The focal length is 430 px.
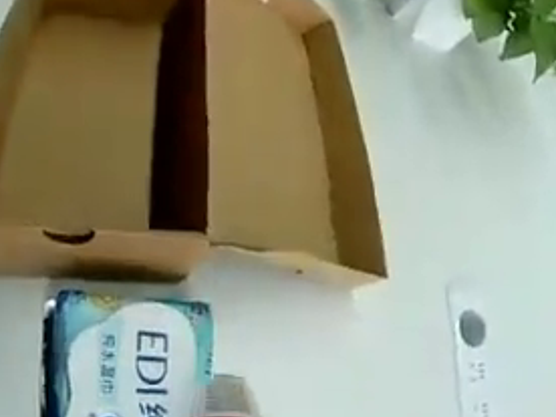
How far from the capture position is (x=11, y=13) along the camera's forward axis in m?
0.246

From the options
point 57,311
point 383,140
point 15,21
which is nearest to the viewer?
point 57,311

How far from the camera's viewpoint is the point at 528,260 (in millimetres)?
486

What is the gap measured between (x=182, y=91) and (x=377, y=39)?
34.3 centimetres

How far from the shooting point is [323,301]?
0.341 m

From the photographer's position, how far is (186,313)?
0.784 ft

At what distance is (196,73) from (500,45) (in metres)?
0.747

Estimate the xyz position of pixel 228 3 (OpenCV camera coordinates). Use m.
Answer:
(-0.039, -0.186, 0.349)

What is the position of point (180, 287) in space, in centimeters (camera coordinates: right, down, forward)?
(-7.1, 5.7, 30.0)

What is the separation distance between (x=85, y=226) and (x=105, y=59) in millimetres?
174

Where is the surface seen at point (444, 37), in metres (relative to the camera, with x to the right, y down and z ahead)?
(0.259, -0.268, 0.587)

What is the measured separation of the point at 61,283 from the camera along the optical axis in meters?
0.266

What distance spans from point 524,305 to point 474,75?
38.2 cm

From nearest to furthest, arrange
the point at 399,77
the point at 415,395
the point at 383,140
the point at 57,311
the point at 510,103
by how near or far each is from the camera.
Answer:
the point at 57,311 < the point at 415,395 < the point at 383,140 < the point at 399,77 < the point at 510,103

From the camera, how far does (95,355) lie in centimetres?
19.7

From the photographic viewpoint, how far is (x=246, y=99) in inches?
12.52

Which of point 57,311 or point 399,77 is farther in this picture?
point 399,77

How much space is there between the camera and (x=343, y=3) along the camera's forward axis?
0.567 m

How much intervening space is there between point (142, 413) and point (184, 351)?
0.143ft

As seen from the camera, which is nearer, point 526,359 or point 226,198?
point 226,198

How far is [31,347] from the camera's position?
23.9 cm

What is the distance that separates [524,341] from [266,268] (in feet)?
1.088

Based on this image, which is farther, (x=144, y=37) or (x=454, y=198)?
(x=454, y=198)
